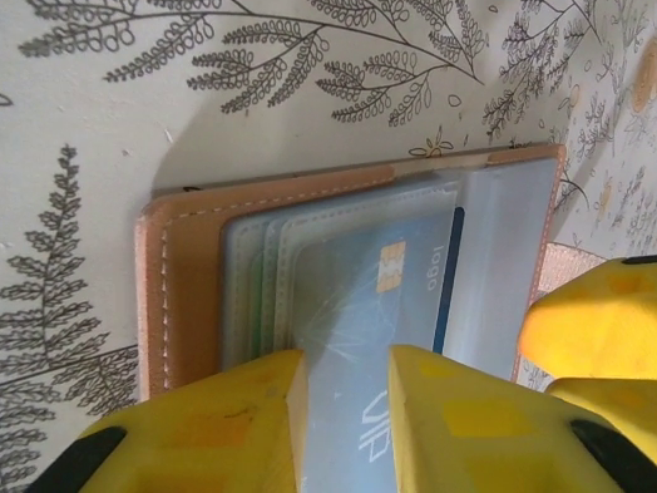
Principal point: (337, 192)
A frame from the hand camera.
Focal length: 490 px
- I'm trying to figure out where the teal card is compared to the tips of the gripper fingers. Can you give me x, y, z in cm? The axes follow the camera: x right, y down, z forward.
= 0.4, -1.3, 1.0
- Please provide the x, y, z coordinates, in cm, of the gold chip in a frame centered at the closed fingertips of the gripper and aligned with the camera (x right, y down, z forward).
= 1.1, -1.8, 1.6
